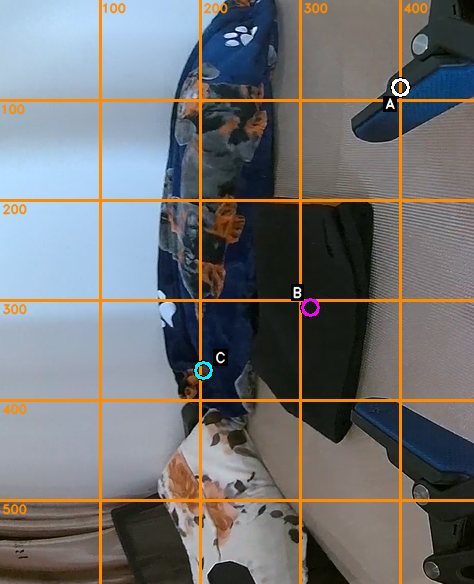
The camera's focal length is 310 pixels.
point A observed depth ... 6.6 cm.
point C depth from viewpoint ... 65.2 cm.
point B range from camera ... 38.2 cm.
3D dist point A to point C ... 64.0 cm.
